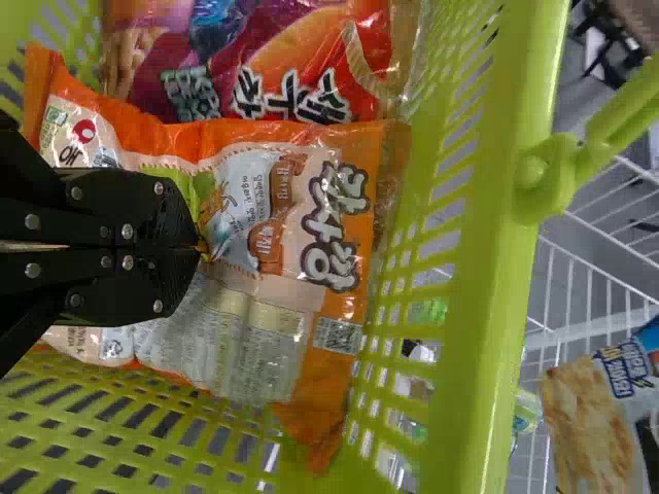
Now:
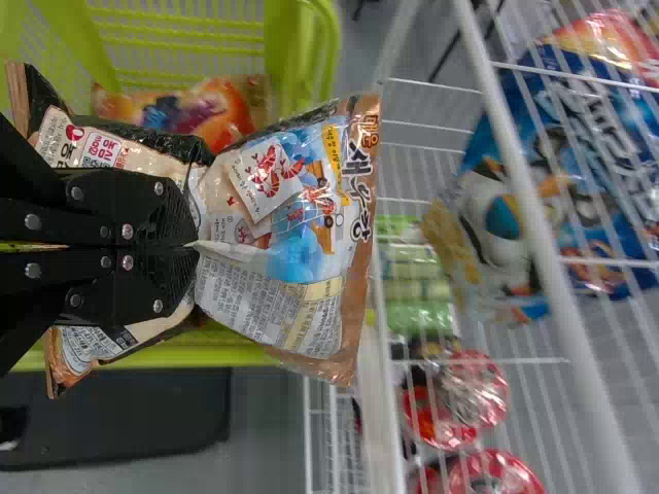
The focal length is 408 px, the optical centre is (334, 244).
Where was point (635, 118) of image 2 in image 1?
out of view
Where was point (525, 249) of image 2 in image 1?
out of view
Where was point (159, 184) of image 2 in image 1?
on the gripper
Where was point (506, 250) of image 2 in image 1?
out of view
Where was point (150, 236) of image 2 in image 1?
on the gripper
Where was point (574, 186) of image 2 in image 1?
out of view
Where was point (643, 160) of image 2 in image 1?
out of view
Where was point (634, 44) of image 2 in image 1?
out of view
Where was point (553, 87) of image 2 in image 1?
out of view
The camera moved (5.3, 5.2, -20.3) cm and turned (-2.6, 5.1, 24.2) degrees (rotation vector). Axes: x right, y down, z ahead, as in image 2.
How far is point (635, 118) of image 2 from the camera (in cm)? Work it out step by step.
Same point in image 1: out of view, so can't triangulate
Estimated depth ≈ 35.4 cm
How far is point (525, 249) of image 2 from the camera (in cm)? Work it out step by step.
Same point in image 1: out of view, so can't triangulate
Estimated depth ≈ 41.9 cm
